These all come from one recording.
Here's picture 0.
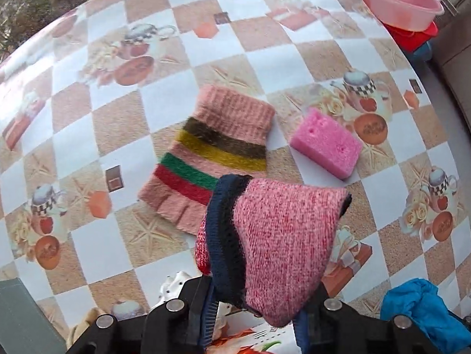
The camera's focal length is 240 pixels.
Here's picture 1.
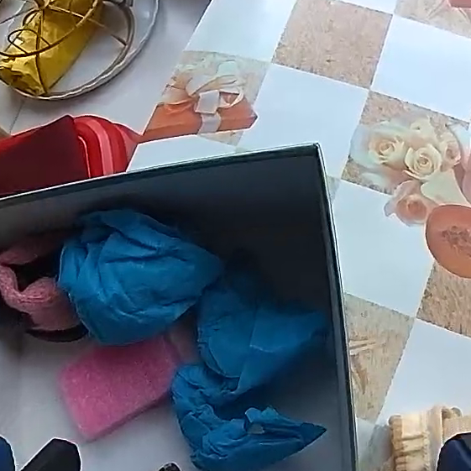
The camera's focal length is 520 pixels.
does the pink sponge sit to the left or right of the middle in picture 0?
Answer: Right.
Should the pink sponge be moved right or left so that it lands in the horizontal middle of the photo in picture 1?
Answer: Right.
